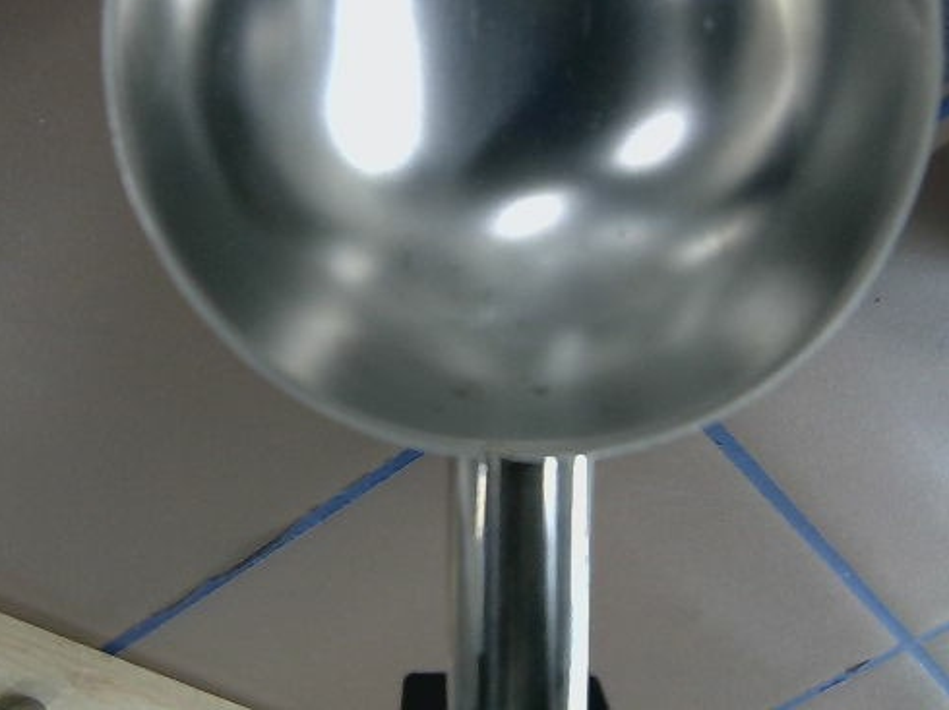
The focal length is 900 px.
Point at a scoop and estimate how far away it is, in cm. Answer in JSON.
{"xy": [521, 95], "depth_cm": 12.0}
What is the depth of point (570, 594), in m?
0.111
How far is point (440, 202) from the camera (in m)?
0.119
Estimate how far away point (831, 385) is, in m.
0.456
